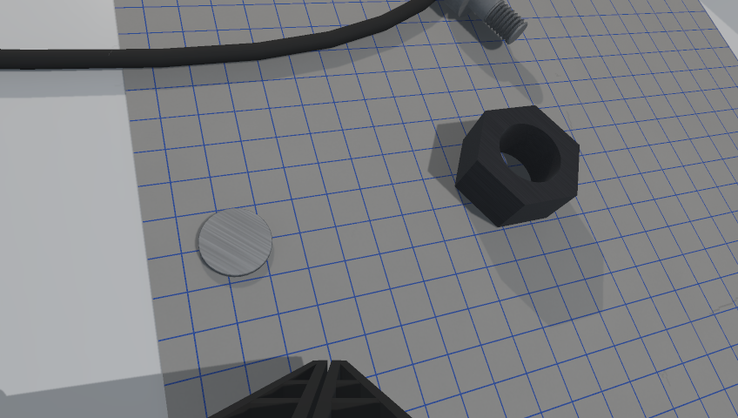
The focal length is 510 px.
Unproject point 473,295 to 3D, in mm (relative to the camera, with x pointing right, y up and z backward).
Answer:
(36, -30, -177)

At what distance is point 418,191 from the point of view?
0.189 meters

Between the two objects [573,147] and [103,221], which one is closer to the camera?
[103,221]

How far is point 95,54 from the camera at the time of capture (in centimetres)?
17.3

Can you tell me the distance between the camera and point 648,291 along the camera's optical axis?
19.6 cm

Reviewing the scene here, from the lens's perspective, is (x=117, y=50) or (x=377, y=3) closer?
(x=117, y=50)

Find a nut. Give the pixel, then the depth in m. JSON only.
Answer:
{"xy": [532, 151], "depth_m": 0.199}

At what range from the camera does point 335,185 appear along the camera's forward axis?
182 millimetres

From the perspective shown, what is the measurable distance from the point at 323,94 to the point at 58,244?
103 mm

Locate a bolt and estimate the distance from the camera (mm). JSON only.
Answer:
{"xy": [492, 16], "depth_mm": 221}

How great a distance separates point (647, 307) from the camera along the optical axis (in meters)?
0.193

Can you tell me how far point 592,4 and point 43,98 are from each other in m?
0.250

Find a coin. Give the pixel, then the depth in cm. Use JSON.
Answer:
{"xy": [235, 242], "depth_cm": 16.2}

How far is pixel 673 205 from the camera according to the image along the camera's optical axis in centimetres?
21.8

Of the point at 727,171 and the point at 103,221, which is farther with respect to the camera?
the point at 727,171

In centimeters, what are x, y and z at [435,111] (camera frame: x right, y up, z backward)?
(2.7, 3.9, -20.7)

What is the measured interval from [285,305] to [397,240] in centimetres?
4.5

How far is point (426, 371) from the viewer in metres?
0.162

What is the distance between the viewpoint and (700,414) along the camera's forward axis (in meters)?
0.179

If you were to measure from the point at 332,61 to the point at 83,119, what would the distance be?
0.092 m
